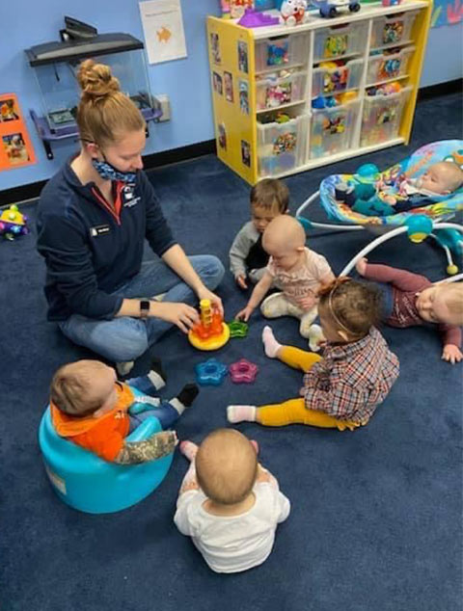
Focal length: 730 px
Query: How far away does the clear plastic storage bin at (282, 146) sit from the point where this was shot?
A. 18 feet B. 11 feet
Result: B.
Query: How wide does the clear plastic storage bin at (282, 146) measure? Round it.
Result: 1 foot
Query: Need the closer of the baby in mustard leggings at (339, 367) and the colorful toy on floor at (209, 329) to the camera.
A. the baby in mustard leggings B. the colorful toy on floor
Result: A.
Query: Using depth, how far is the colorful toy on floor at (209, 329) from the baby in mustard leggings at (339, 367)?
A. 1 foot B. 2 feet
Result: B.
